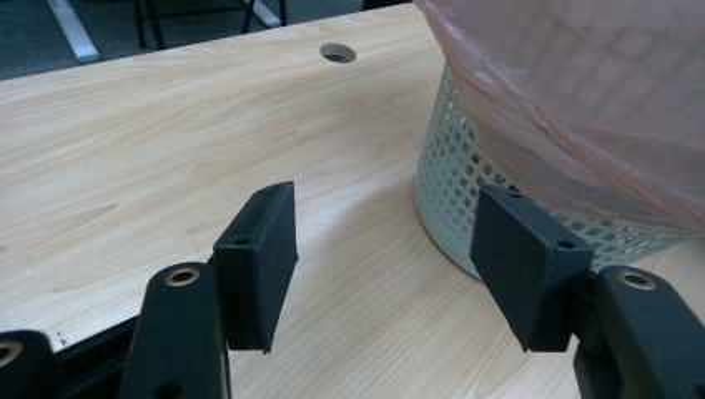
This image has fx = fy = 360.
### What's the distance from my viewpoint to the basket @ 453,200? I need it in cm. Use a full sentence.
The camera depth at the basket @ 453,200 is 27.1 cm.

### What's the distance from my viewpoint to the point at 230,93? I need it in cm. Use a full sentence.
The camera depth at the point at 230,93 is 39.8 cm.

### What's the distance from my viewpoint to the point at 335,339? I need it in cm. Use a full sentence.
The camera depth at the point at 335,339 is 25.4 cm.

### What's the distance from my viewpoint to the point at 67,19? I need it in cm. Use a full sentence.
The camera depth at the point at 67,19 is 137.2 cm.

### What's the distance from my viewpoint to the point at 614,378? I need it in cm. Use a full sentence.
The camera depth at the point at 614,378 is 6.4 cm.

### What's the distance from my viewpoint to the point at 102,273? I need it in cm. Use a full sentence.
The camera depth at the point at 102,273 is 25.3 cm.

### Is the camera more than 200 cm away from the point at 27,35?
Nope

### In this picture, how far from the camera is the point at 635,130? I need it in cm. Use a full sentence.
The point at 635,130 lies at roughly 15.7 cm from the camera.

